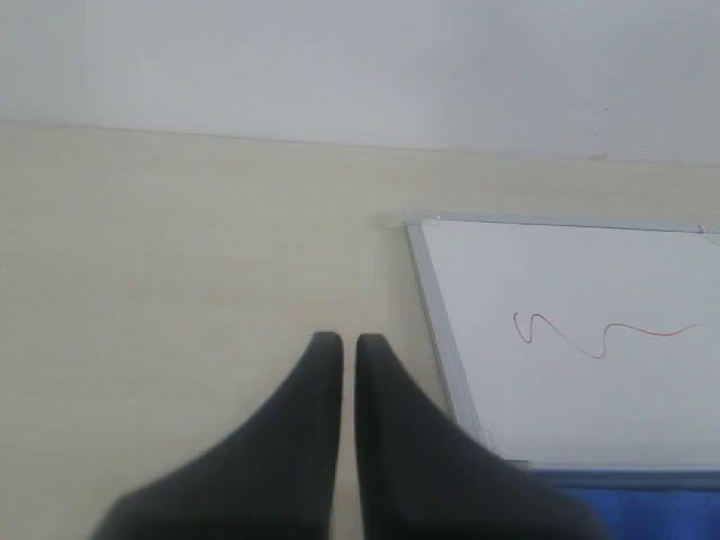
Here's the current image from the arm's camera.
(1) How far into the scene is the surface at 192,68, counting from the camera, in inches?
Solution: I'd estimate 24.5 in.
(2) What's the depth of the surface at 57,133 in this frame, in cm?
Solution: Somewhere near 63.5 cm.
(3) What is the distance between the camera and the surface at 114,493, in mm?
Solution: About 269 mm.
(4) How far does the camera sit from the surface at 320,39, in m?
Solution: Roughly 0.608 m.
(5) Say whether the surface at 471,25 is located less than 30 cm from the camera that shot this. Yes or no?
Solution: no
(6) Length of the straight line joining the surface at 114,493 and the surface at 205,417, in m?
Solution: 0.068 m
